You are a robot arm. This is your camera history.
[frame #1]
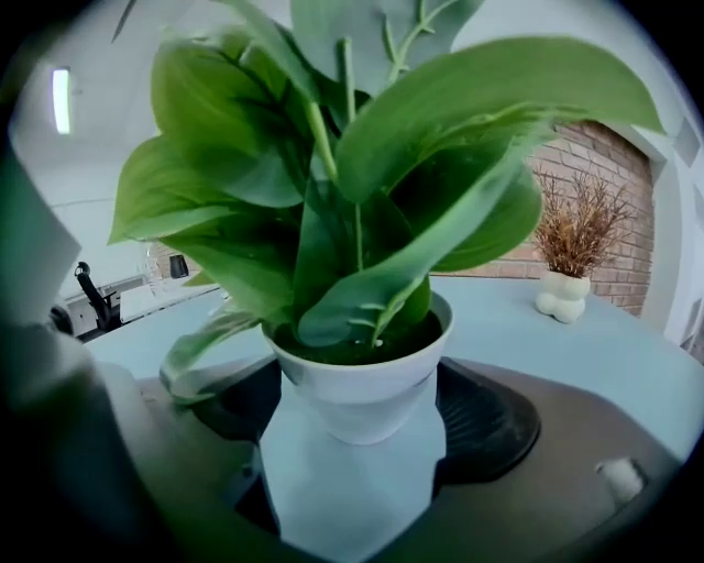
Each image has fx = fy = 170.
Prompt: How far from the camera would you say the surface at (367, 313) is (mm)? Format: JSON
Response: {"value_mm": 64}

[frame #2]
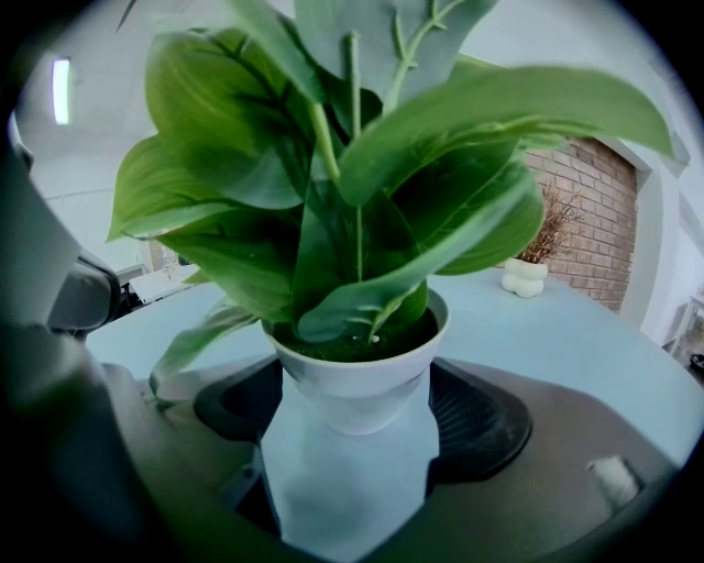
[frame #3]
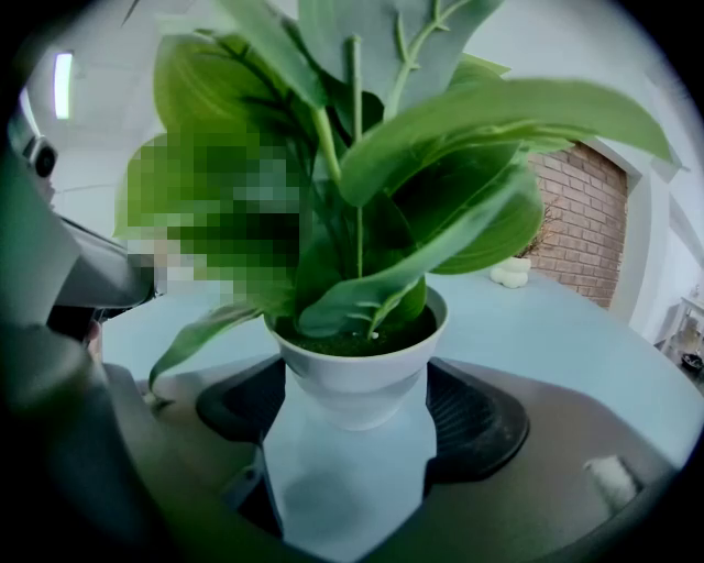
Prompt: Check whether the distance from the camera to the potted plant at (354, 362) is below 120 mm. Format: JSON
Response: {"value": true}

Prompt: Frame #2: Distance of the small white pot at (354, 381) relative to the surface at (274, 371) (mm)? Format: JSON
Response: {"value_mm": 47}

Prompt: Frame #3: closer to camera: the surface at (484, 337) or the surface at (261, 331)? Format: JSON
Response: {"value": "surface at (484, 337)"}

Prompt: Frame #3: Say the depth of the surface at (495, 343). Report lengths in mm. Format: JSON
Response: {"value_mm": 167}

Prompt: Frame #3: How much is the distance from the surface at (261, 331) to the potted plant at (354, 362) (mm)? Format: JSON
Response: {"value_mm": 224}

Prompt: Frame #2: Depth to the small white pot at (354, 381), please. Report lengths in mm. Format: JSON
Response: {"value_mm": 53}

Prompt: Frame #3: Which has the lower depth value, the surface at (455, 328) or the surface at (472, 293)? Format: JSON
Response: {"value": "surface at (455, 328)"}

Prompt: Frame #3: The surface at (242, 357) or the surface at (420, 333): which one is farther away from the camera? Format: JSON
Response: {"value": "surface at (242, 357)"}

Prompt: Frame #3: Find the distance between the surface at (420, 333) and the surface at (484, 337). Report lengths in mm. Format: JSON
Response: {"value_mm": 175}

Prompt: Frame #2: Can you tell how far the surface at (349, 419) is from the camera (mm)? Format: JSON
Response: {"value_mm": 70}

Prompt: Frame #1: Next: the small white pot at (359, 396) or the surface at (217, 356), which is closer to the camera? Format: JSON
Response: {"value": "small white pot at (359, 396)"}

